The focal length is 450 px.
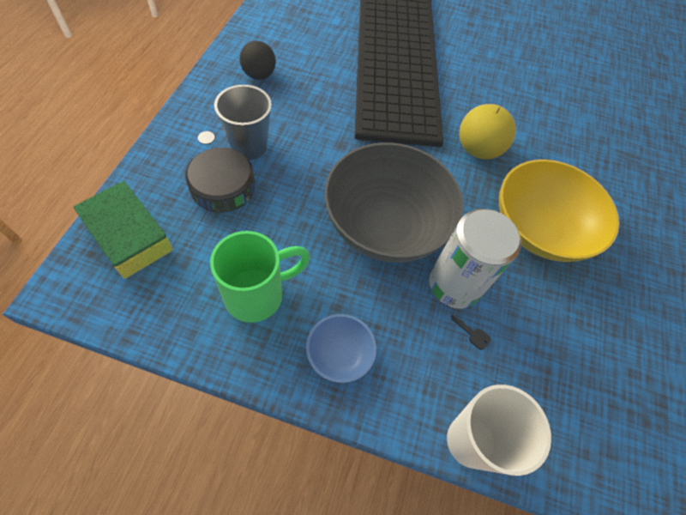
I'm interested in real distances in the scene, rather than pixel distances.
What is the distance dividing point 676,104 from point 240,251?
76.9 cm

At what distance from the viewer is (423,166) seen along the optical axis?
58.5cm

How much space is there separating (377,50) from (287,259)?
40.7 cm

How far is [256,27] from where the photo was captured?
0.760 meters

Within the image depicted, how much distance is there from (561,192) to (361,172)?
11.07 inches

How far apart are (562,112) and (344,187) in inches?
16.03

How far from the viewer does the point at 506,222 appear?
1.496ft

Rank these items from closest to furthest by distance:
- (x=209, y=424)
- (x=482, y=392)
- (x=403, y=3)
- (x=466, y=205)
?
(x=482, y=392)
(x=466, y=205)
(x=403, y=3)
(x=209, y=424)

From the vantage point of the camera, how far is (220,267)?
48.0 centimetres

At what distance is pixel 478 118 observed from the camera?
1.995ft

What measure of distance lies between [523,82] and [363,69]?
0.898 ft

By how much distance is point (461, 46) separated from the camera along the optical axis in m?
0.782

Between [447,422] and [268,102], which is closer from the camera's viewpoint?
[447,422]

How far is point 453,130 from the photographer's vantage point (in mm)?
682

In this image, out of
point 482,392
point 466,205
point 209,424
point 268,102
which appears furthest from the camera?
point 209,424

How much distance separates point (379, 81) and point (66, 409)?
1.196 meters

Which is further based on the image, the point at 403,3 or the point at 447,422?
the point at 403,3

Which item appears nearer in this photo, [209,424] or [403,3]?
[403,3]

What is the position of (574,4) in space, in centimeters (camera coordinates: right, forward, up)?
(45.4, 87.4, 49.4)

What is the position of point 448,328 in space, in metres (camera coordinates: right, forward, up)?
(0.125, 0.526, -0.083)

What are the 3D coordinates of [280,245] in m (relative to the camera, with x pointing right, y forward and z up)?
(-0.078, 0.562, 0.016)

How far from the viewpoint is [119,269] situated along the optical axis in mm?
503

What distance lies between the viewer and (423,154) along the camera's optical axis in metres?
0.574
